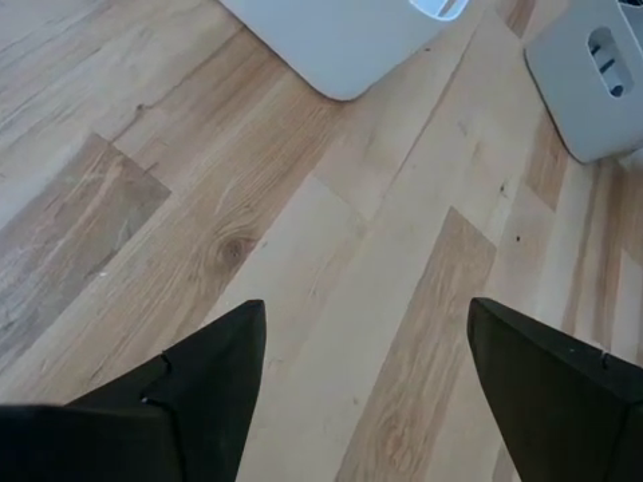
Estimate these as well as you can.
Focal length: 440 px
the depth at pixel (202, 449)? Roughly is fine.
I'd say 0.07 m.

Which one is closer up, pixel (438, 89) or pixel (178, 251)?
Going with pixel (178, 251).

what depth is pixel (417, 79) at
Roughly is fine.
It's 0.30 m away.

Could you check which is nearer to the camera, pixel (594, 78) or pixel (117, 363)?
pixel (117, 363)

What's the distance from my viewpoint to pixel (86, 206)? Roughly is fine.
Looks like 0.18 m.

